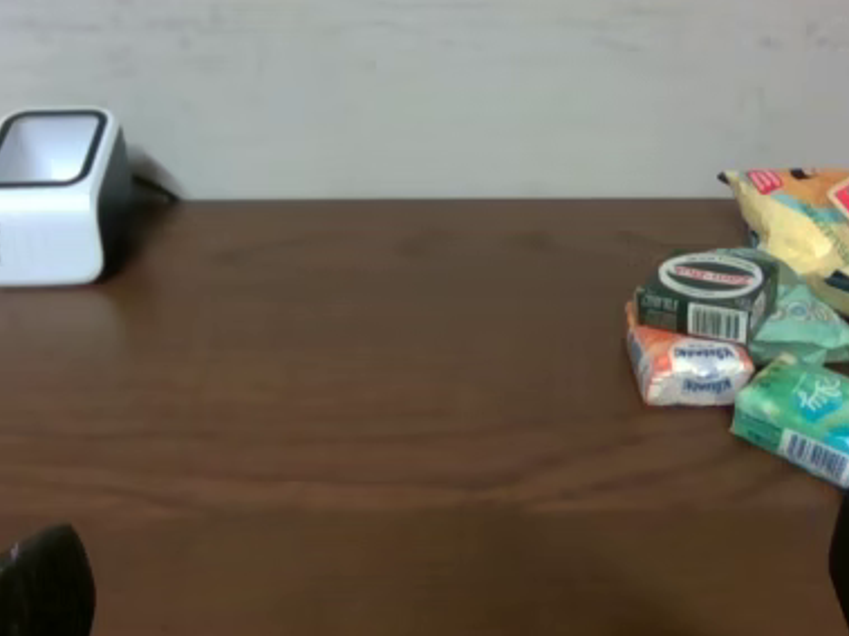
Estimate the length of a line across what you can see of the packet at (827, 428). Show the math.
Physical span ≈ 5.0 cm
Edge pixels: (810, 472), (848, 378)
Span in pixels = √((848 - 810)² + (472 - 378)²) = 101 px
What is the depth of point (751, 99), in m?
0.594
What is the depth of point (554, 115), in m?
0.592
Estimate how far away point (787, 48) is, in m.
0.575
